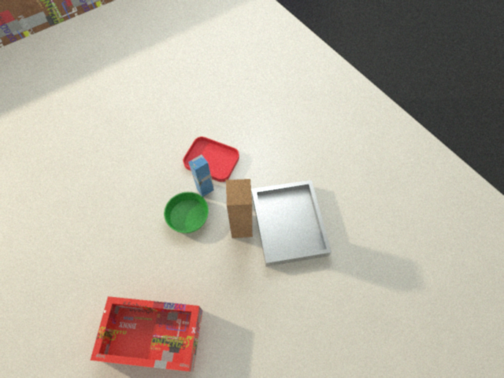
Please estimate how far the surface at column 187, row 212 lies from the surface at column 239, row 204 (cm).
around 16.0 centimetres
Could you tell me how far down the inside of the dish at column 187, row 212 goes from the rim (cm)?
around 1.8 centimetres
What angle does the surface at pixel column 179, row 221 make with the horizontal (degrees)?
around 0°
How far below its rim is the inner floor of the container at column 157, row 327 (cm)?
around 3.2 centimetres
